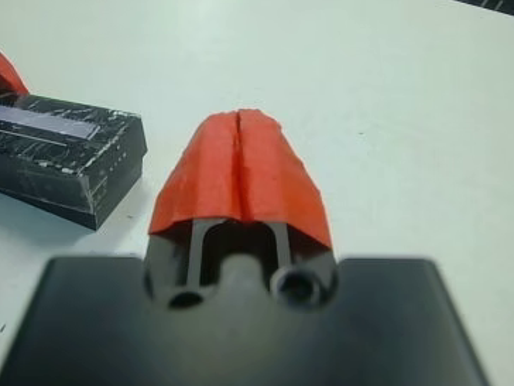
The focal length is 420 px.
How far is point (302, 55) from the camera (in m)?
0.402
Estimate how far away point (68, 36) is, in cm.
36.6
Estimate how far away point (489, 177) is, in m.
0.302
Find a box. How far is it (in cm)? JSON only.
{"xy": [65, 157], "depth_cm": 20.4}
